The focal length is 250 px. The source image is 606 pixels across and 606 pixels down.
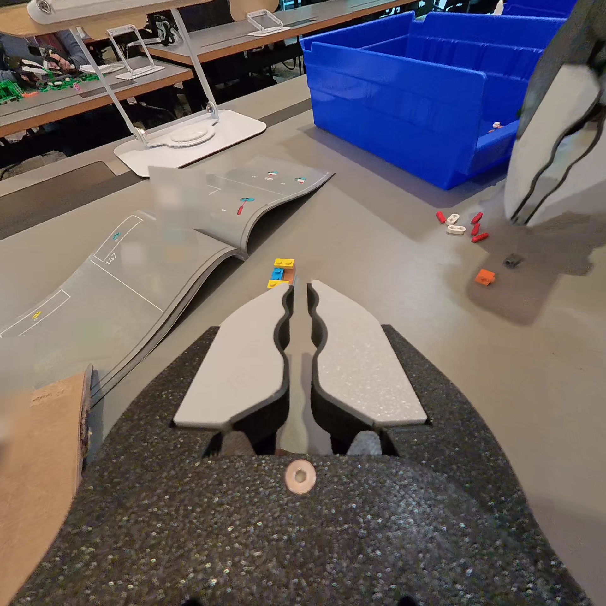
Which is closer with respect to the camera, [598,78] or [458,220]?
[598,78]

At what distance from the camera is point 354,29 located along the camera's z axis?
370 millimetres

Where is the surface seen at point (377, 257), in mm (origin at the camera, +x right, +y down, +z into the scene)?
(68, -42, 234)

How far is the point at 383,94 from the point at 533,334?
11.18 inches

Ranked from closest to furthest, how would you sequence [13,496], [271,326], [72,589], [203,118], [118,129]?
[72,589], [271,326], [13,496], [203,118], [118,129]

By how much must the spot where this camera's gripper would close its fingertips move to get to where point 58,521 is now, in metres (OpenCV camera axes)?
(-0.125, 0.122, -0.013)

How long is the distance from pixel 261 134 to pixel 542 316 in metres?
0.45

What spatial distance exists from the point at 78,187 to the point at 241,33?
180.4 centimetres

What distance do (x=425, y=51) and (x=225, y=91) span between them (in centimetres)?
186.3

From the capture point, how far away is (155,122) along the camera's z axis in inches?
54.74

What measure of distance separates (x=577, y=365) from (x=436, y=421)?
17.2 centimetres

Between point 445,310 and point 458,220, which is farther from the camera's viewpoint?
point 458,220

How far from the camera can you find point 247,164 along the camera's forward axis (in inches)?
14.24

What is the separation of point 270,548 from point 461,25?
57.2cm

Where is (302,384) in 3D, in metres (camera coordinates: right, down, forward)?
(-0.001, 0.055, 0.170)

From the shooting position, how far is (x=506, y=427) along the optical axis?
145 millimetres

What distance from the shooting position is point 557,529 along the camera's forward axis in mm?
119

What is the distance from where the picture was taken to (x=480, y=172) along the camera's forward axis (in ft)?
0.98

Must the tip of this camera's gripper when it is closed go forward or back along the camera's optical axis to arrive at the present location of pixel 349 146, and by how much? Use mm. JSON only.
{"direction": "forward", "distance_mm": 226}

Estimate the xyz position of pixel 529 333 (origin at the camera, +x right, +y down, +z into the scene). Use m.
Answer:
(0.157, 0.021, 0.177)

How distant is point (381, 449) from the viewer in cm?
6.1

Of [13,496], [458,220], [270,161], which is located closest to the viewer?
[13,496]

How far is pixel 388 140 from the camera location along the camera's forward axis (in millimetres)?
311

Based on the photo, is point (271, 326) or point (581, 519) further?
point (581, 519)

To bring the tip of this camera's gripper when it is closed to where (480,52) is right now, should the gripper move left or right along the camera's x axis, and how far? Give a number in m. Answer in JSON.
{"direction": "right", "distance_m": 0.243}

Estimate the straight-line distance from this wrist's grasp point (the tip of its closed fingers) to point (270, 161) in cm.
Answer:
29.2

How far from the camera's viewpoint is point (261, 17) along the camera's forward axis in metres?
1.53
